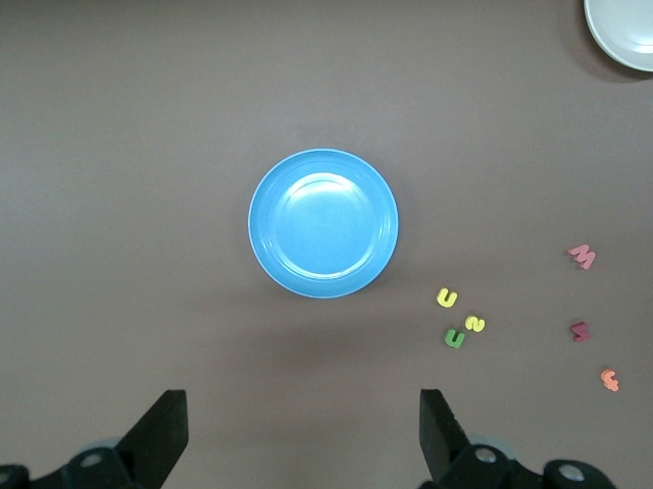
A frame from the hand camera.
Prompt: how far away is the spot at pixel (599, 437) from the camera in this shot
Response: 22.9in

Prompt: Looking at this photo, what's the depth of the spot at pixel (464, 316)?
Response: 22.1in

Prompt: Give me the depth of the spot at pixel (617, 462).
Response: 23.1in

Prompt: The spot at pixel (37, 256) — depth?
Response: 21.8in

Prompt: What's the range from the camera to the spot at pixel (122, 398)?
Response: 22.8in

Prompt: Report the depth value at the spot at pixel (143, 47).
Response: 20.4in

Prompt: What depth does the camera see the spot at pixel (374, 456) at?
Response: 23.2in

